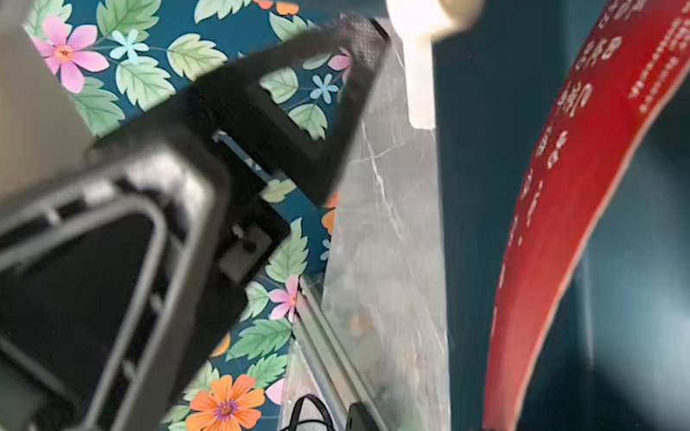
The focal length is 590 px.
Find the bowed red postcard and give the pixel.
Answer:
[581,182]

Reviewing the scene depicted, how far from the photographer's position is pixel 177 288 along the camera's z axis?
13.0 cm

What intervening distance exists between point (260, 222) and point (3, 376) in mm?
107

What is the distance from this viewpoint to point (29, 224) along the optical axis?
13.4 centimetres

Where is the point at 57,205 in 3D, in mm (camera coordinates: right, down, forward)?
(-54, -3, 131)

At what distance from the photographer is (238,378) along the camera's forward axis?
0.835 metres

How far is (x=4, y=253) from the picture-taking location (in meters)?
0.135

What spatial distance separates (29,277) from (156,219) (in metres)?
0.034

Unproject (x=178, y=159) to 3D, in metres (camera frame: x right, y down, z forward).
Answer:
(-0.030, -0.011, 0.122)

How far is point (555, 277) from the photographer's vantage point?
0.253 feet

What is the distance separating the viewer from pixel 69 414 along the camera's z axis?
14.7cm

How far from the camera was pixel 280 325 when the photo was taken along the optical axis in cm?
82.3

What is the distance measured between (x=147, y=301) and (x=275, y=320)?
2.272 ft

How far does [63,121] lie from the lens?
21.2cm

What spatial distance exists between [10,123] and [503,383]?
0.170 meters
